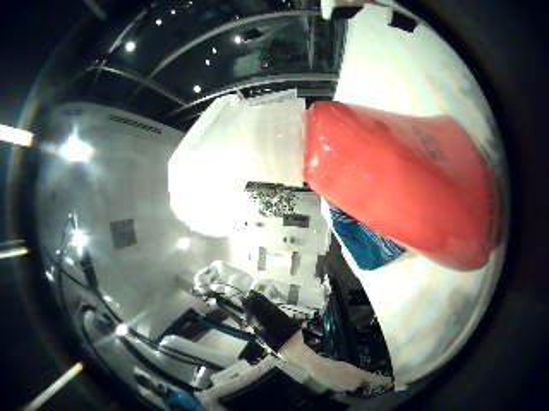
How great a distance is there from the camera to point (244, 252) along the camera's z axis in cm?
361.6

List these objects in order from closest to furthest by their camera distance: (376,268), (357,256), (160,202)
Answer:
1. (376,268)
2. (357,256)
3. (160,202)

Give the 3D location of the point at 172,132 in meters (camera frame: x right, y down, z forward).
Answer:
(-2.775, -1.890, 2.662)

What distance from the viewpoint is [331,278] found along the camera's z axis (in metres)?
0.506

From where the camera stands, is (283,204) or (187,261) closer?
(283,204)

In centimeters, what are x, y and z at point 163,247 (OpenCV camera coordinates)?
(-281.3, 115.6, 254.6)

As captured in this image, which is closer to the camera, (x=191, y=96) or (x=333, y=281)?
(x=333, y=281)

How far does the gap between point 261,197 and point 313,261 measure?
2.253m

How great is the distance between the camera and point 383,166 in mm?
24

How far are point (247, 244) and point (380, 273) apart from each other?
3.664 meters

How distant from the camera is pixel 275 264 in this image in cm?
344.6

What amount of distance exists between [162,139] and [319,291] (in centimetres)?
412.0

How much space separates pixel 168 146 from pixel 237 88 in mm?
2343

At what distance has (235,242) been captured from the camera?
3692 millimetres

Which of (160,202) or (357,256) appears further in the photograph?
(160,202)

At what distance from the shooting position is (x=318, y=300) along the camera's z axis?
43.2 cm

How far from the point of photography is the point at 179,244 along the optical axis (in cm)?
301.3

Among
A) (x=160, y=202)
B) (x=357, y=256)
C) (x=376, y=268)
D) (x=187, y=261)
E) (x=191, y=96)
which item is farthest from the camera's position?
(x=187, y=261)

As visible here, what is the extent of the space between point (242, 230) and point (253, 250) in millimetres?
664

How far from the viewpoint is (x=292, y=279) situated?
3.311m

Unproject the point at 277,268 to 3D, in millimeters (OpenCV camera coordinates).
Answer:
(68, 1861, 3430)

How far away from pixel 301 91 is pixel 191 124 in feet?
10.015

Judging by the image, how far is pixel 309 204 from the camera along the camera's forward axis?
3.205m
